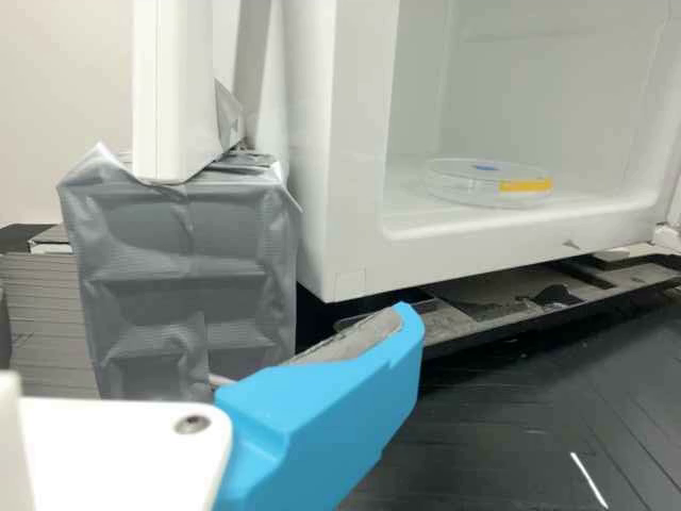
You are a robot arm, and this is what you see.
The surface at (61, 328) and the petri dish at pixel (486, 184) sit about 306mm from each other.
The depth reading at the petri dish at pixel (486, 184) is 329mm.
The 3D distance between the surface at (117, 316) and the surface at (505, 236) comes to 234mm.
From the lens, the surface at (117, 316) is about 212mm away.
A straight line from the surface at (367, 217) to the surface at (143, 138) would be 114mm long.
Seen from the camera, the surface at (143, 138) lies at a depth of 194mm.
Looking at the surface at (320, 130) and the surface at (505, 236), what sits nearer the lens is the surface at (320, 130).
